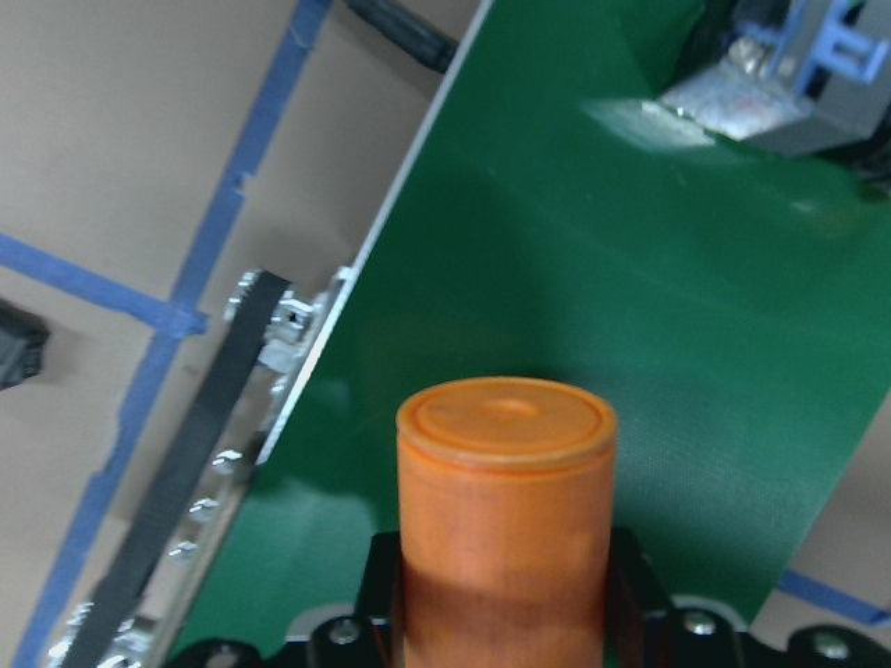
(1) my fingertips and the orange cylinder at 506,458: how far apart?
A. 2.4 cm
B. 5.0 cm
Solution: B
